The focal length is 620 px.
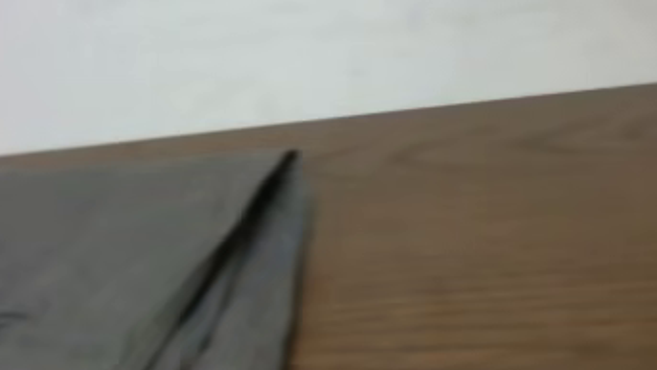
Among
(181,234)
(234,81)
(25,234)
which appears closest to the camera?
(181,234)

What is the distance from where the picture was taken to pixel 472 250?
15.63 inches

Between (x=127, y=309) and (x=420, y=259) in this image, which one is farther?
(x=420, y=259)

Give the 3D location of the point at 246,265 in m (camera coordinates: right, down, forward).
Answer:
(-0.046, 0.047, 0.367)

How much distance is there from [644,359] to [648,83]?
382 mm

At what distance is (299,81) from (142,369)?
352mm

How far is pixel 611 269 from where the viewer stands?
1.173ft

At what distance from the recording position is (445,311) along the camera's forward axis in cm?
35.0

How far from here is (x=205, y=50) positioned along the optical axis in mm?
569

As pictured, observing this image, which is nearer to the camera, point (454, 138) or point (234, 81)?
point (454, 138)

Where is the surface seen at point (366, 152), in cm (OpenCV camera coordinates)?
(3.5, -2.8, 54.0)

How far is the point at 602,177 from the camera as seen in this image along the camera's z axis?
450 millimetres

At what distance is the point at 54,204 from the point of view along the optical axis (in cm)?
39.3

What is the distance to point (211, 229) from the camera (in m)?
0.345

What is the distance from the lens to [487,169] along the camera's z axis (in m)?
0.486

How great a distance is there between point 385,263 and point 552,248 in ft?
0.357

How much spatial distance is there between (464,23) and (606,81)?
156 mm

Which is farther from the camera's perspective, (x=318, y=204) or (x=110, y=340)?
(x=318, y=204)

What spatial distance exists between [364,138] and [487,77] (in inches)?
5.24

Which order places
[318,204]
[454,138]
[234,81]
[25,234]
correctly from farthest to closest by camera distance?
[234,81]
[454,138]
[318,204]
[25,234]

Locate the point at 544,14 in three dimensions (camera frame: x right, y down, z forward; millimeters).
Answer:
(197, -156, 551)

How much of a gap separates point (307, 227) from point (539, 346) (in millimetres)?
192

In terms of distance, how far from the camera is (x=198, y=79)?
582mm
